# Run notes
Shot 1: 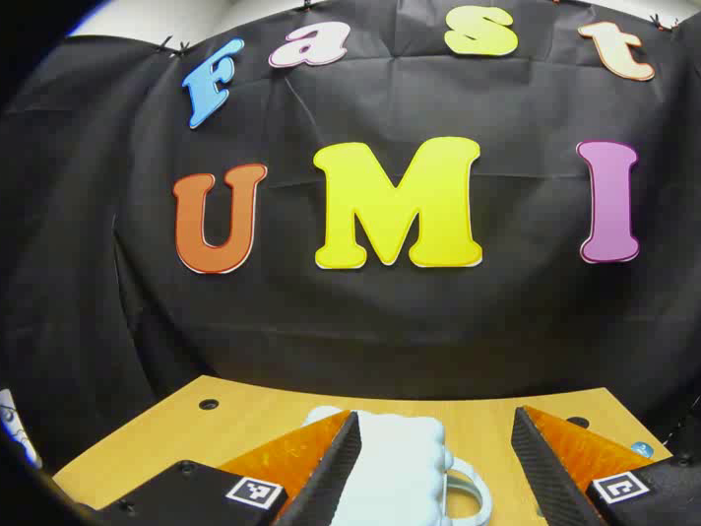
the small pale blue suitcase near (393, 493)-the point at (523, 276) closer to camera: The small pale blue suitcase near (393, 493).
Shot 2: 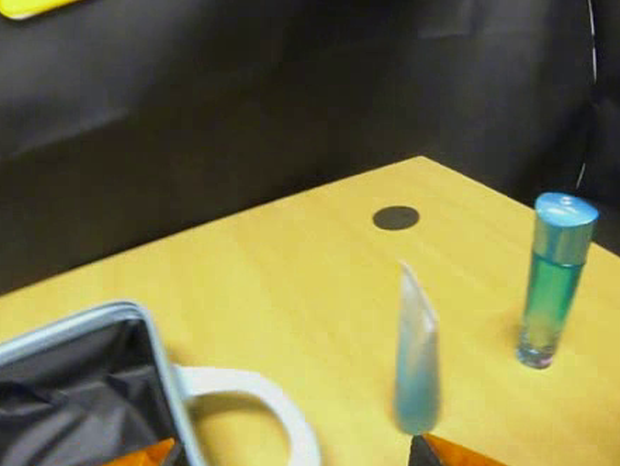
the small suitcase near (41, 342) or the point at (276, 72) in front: The small suitcase near (41, 342).
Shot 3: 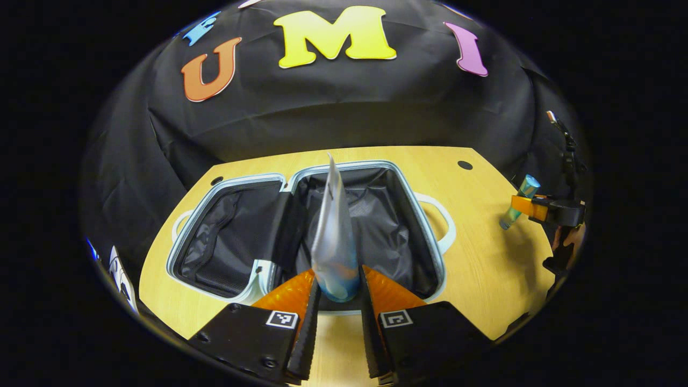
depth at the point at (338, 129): 483 mm.
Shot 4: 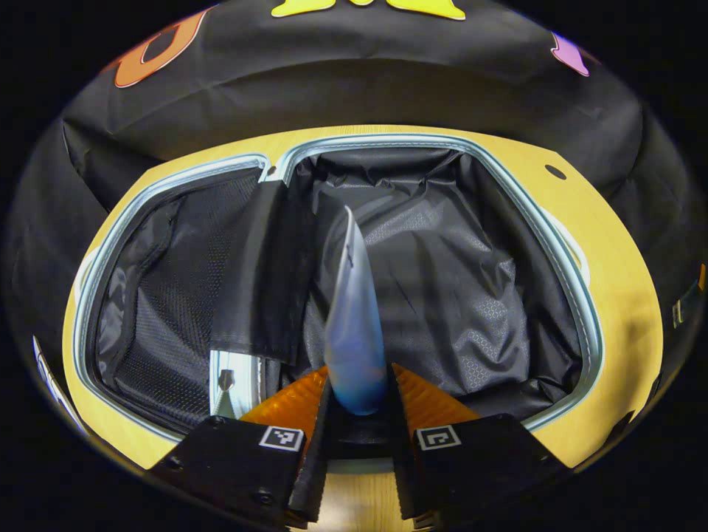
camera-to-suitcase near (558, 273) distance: 115 mm.
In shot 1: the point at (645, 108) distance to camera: 386 mm.
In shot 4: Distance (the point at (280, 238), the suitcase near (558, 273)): 199 mm.
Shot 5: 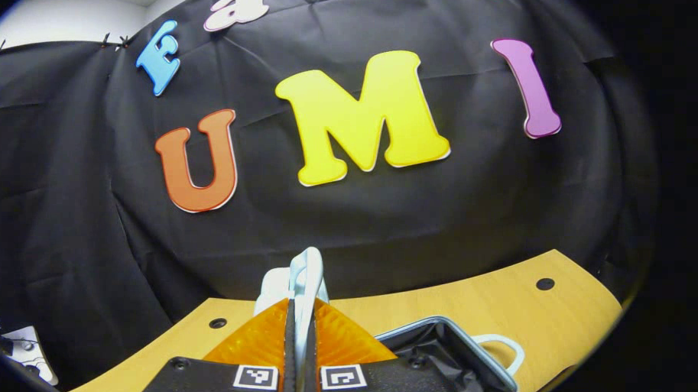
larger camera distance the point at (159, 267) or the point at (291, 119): The point at (159, 267).
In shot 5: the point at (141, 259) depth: 550 mm.
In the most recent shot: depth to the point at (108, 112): 486 mm.
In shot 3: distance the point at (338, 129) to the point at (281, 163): 215 mm.
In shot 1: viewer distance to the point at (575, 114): 472 mm.
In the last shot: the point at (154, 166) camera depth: 551 mm.
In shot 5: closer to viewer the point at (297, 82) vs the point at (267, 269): The point at (297, 82).
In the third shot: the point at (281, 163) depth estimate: 499 mm.
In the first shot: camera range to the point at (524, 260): 523 mm.
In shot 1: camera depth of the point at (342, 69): 615 mm.
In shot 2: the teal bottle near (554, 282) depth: 226 mm.
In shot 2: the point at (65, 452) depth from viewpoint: 237 mm.
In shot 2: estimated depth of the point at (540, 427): 224 mm.
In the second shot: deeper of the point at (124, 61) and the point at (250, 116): The point at (250, 116).
